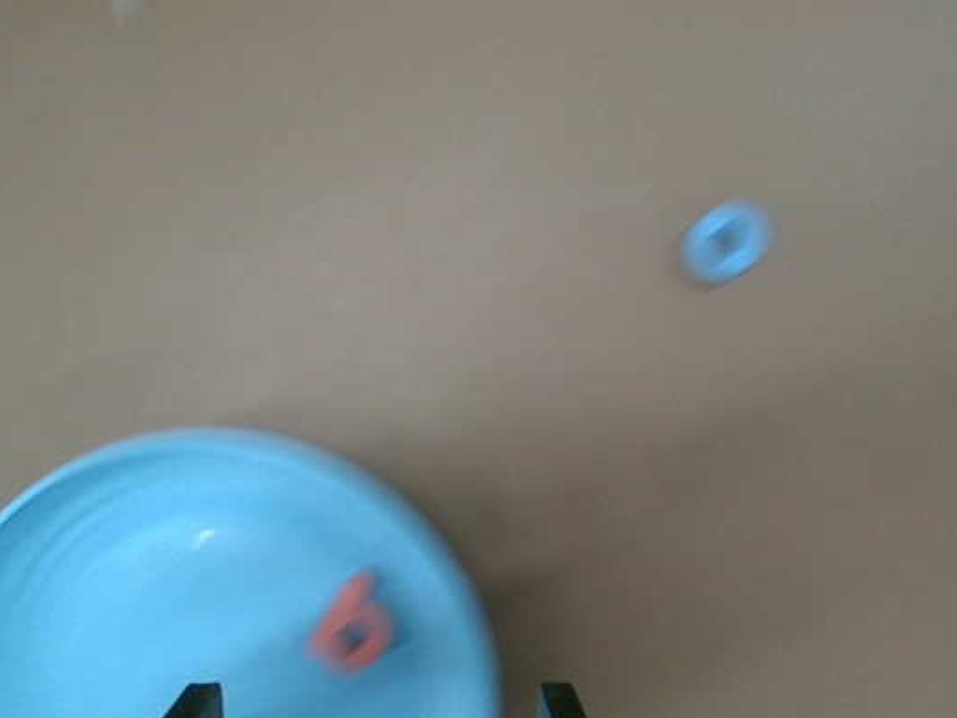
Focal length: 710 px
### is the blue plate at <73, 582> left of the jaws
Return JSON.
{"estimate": true}

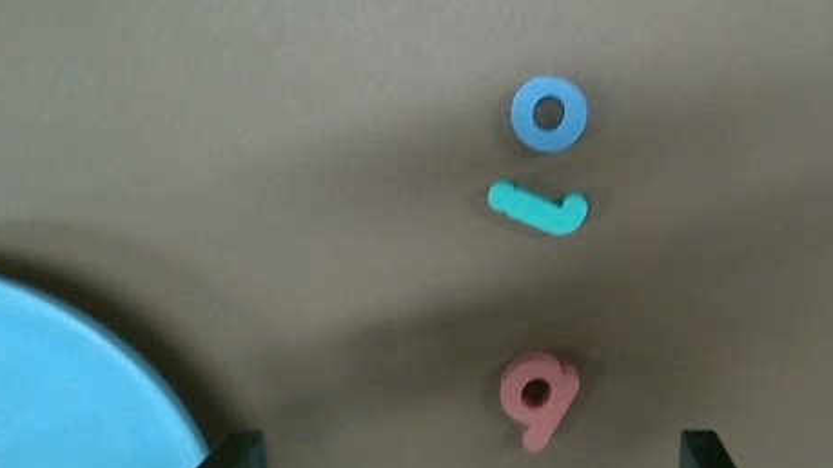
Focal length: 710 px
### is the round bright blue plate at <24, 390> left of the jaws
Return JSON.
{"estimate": true}

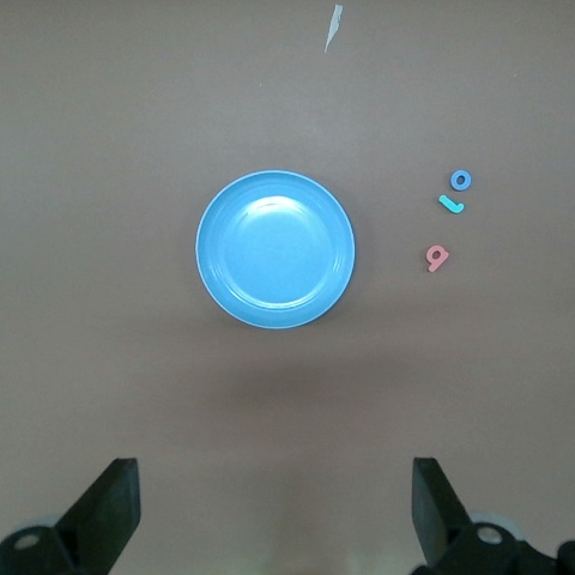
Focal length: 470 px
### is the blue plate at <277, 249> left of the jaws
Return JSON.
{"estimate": true}

